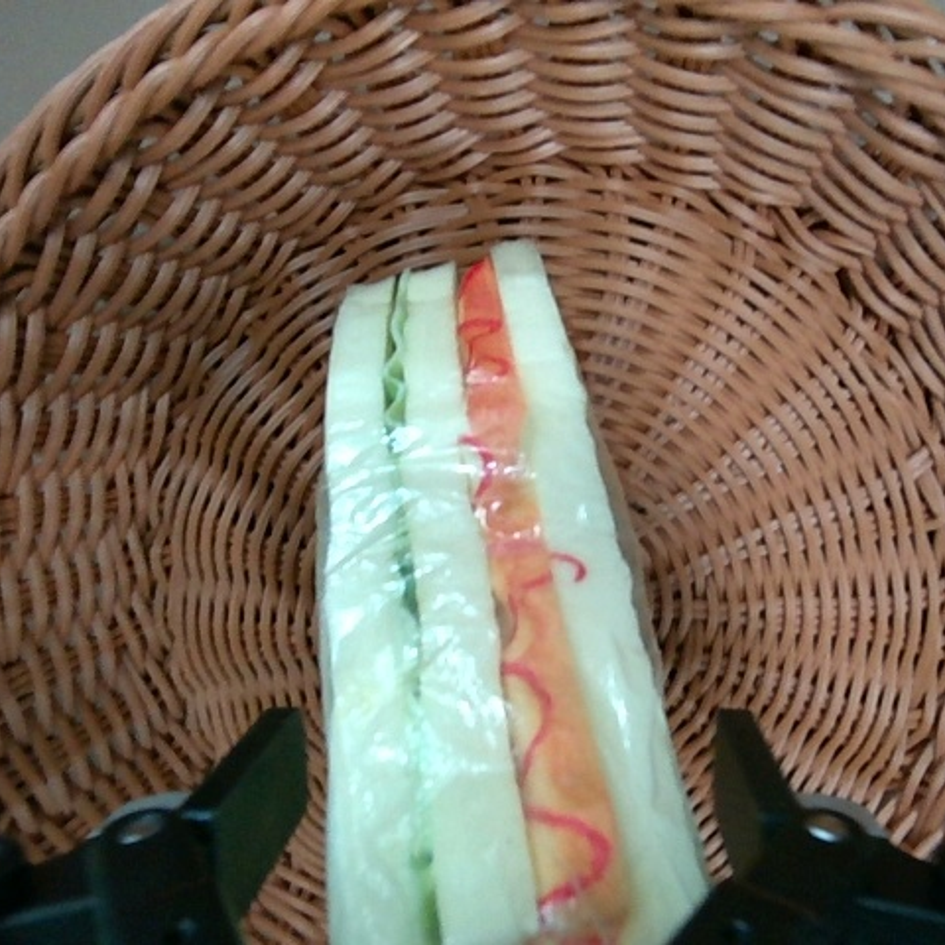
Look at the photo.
- Calculate the gripper-frame translation, excluding approach, that aligns the gripper with the woven wicker basket located at <884, 325>.
- Roughly 91 millimetres to the right and 86 millimetres up.
- From the fingertips, how far forward (along the gripper axis) is the woven wicker basket located at <884, 325>?
- 42 millimetres ahead.
